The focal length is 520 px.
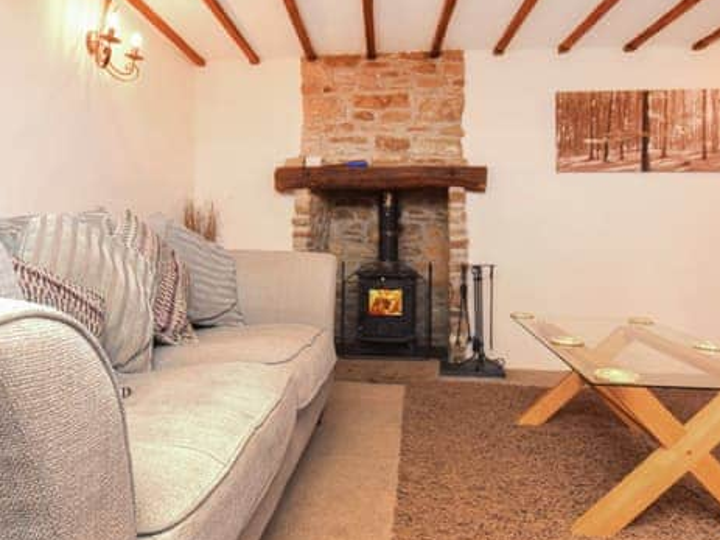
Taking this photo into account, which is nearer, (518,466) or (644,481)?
(644,481)

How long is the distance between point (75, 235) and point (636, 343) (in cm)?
200

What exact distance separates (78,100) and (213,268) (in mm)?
1247

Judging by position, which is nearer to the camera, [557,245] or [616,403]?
[616,403]

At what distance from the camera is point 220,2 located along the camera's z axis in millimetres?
3234

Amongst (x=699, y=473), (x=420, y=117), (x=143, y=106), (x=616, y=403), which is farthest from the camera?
(x=420, y=117)

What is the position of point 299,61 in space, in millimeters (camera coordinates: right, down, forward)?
(-453, -1576, 4148)

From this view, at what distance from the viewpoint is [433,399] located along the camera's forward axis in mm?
2785

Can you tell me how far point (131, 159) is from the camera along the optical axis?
10.8 ft

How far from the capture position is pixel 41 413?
0.44 metres

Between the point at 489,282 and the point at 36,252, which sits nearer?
the point at 36,252

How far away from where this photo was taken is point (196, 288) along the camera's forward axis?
2.21 metres

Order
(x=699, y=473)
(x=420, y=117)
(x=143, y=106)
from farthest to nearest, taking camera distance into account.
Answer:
(x=420, y=117), (x=143, y=106), (x=699, y=473)

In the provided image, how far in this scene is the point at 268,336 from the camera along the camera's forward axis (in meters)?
1.89

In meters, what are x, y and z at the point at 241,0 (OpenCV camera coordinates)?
(-0.68, -1.56, 3.22)

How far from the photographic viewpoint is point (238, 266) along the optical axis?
242 cm

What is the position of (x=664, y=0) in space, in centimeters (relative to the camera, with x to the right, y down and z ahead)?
(181, -158, 313)

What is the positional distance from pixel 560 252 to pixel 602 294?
438 mm

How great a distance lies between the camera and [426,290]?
420 centimetres

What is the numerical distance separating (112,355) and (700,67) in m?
4.21

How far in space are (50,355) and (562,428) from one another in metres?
2.23

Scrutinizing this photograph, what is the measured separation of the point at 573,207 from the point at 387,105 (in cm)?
160

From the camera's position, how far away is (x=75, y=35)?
276 centimetres
